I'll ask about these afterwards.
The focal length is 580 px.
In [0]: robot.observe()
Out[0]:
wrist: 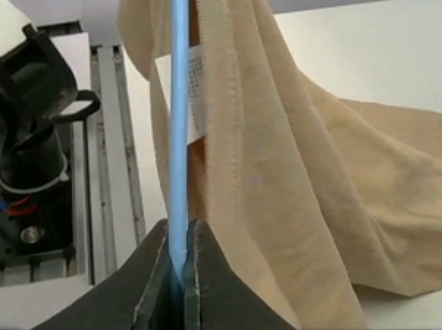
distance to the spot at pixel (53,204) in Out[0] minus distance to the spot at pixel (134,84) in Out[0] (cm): -17.4
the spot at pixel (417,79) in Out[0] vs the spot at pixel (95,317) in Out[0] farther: spot at pixel (417,79) in Out[0]
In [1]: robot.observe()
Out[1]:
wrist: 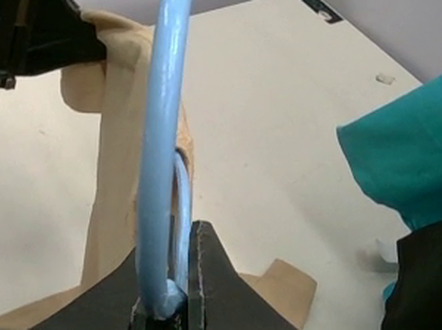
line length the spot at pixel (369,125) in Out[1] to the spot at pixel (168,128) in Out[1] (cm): 37.3
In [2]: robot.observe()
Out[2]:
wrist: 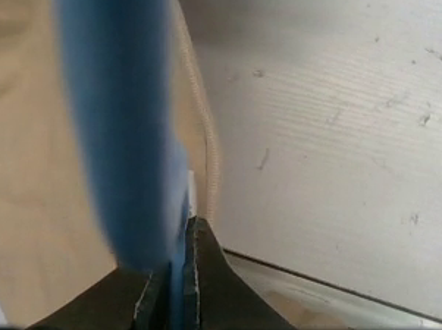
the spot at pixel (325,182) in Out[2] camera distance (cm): 33.7
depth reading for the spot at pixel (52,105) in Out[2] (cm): 32.9
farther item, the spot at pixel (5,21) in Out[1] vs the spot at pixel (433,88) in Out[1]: spot at pixel (433,88) in Out[1]
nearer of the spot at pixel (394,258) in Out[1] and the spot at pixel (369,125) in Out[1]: spot at pixel (369,125) in Out[1]
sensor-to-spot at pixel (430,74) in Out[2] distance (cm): 32.9
